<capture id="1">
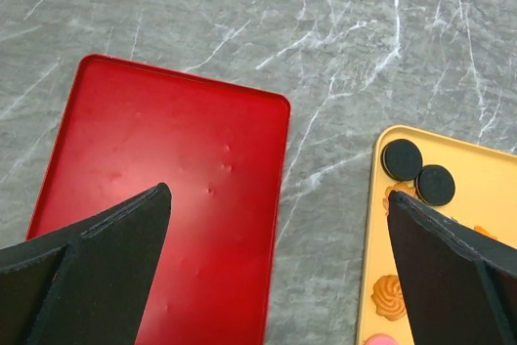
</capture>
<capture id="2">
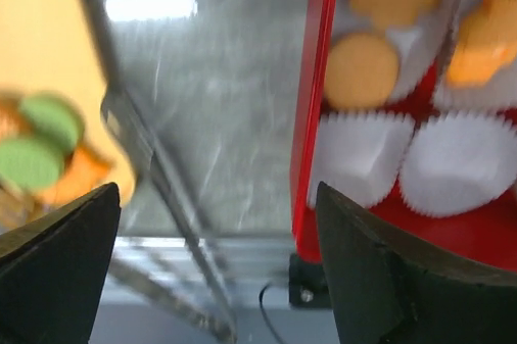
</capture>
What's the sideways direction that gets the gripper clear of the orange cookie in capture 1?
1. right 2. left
2
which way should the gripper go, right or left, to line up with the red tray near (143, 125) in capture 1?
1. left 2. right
1
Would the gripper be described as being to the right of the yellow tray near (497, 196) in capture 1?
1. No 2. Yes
1
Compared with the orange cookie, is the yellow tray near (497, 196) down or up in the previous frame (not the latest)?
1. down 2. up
2
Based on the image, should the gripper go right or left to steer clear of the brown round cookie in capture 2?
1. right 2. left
2
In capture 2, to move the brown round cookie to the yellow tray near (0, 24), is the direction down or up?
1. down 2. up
2
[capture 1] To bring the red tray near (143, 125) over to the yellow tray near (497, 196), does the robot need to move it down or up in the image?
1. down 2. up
1
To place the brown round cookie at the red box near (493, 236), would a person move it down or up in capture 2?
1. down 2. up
1
